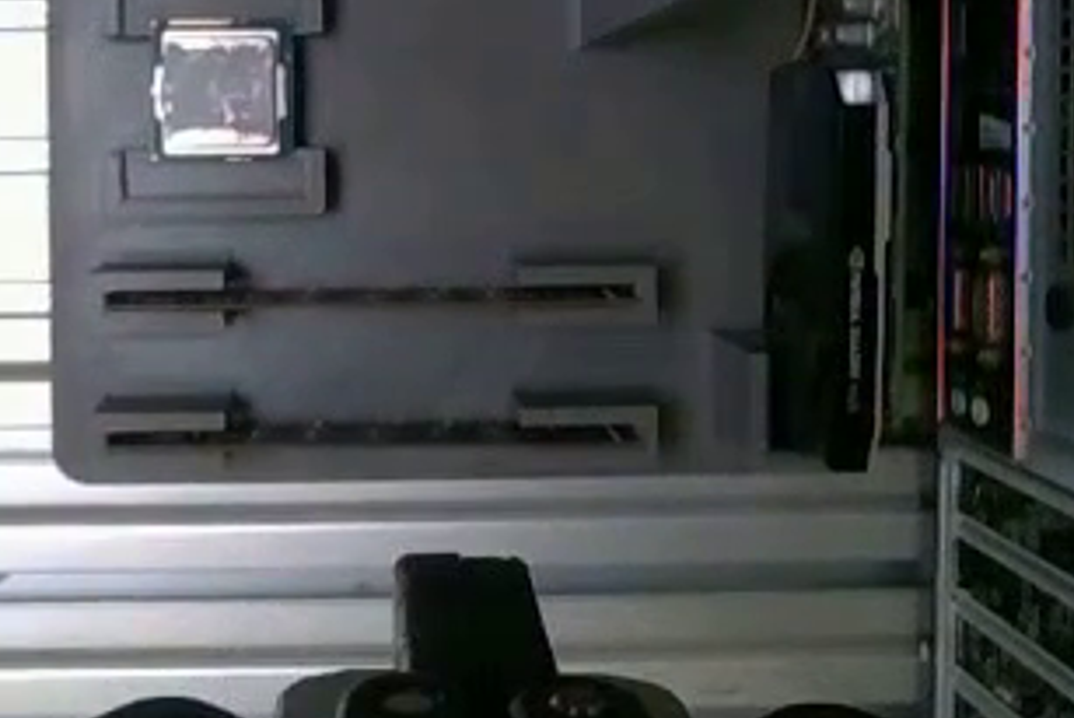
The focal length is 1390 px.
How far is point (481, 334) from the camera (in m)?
0.37
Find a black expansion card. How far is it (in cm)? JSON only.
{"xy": [820, 267], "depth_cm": 31.0}
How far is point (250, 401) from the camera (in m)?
0.37
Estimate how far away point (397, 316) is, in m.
0.37
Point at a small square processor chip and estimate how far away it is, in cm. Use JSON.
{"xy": [218, 92], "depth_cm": 35.8}
